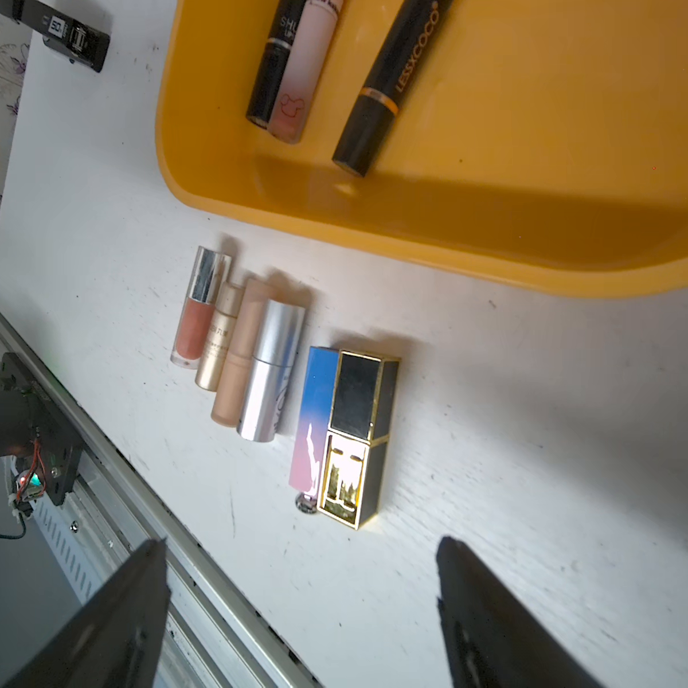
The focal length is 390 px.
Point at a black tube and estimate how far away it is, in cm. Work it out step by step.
Position in the image: (370, 108)
Edge pixels: (369, 70), (408, 90)
Apparent span = √((408 − 369)² + (90 − 70)²) = 44 px
True span ≈ 2.0 cm
Distance from the camera = focal length × true span / apparent span = 390 × 2.0 / 44 = 17.7 cm
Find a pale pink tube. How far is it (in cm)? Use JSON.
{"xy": [293, 89], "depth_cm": 21.1}
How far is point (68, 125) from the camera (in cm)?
40.9
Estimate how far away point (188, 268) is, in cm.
28.3
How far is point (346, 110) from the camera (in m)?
0.208
